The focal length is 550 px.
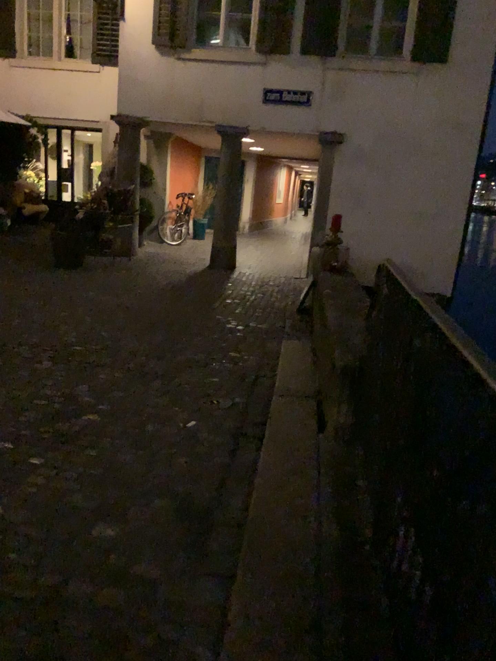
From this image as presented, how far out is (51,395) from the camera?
11.1 feet

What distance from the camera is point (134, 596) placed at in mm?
1832

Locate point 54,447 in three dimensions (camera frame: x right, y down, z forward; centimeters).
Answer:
(-98, 63, 278)

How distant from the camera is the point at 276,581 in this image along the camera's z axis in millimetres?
1895

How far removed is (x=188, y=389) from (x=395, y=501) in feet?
6.95

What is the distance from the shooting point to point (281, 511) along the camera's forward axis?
2.31 metres

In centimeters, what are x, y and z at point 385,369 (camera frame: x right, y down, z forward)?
(60, 20, 236)

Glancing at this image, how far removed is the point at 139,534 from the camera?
2.15 meters

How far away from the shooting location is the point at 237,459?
2916mm

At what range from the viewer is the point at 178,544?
83.8 inches

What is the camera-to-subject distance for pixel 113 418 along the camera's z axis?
3197mm

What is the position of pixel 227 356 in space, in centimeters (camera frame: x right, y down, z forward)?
(-17, 28, 464)

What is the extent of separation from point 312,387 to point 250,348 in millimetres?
1180

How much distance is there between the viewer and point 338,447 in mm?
2943

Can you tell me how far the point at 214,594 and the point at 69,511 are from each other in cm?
73

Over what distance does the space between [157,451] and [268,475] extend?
64 centimetres
